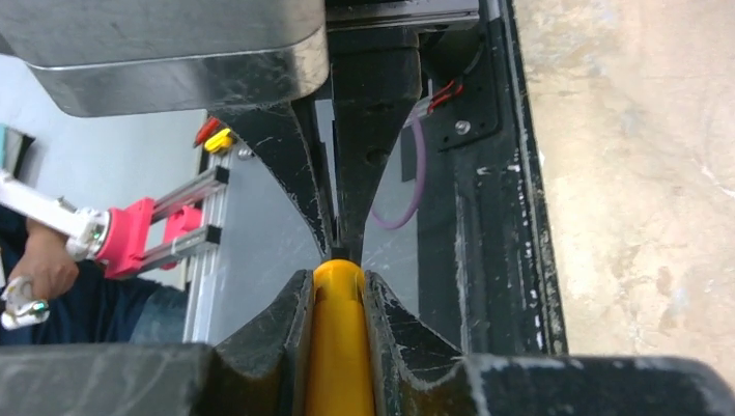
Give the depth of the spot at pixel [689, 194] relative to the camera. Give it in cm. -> 30
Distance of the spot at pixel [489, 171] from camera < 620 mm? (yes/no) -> yes
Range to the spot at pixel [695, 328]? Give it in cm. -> 28
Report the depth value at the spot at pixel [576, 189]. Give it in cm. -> 35
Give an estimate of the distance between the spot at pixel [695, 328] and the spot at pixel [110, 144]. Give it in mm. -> 2685
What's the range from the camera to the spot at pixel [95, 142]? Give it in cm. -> 234
